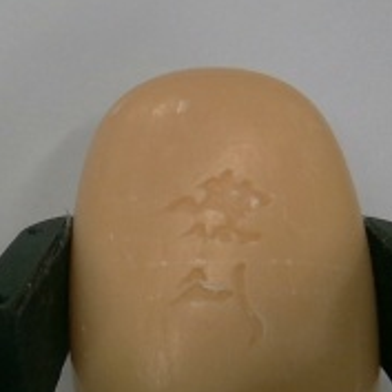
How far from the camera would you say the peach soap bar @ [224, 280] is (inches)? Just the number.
3.0
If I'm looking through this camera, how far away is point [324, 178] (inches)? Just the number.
3.5
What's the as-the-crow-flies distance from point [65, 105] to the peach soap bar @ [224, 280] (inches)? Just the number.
3.4
